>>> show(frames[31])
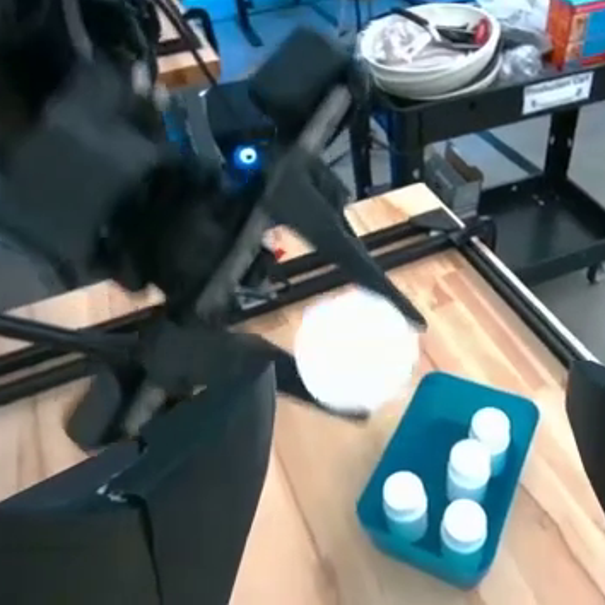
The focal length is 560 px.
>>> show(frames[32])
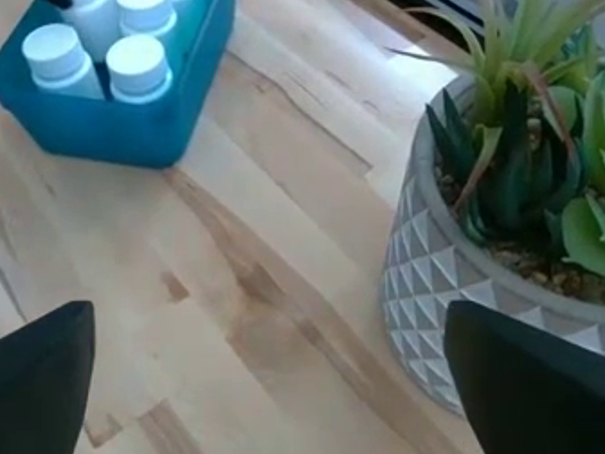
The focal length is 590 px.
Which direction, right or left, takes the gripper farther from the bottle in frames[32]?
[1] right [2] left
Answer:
1
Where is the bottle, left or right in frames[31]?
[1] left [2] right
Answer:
2
